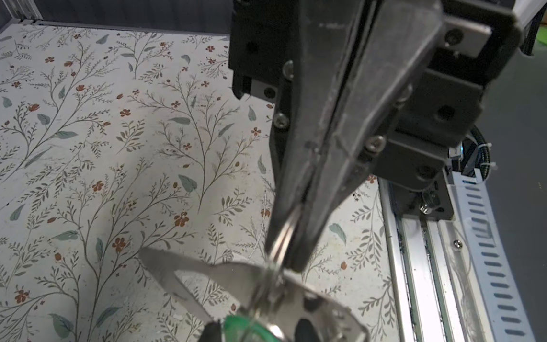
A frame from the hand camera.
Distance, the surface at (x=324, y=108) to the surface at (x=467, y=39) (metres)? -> 0.070 metres
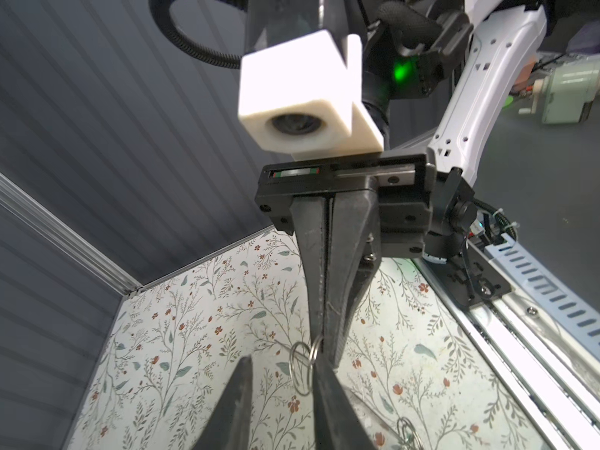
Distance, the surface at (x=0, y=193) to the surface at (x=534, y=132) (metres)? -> 1.120 metres
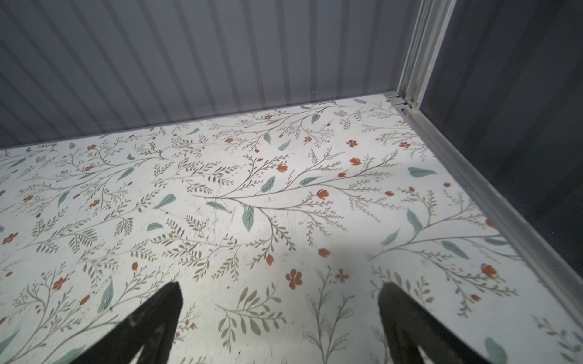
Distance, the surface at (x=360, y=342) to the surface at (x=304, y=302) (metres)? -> 0.052 metres
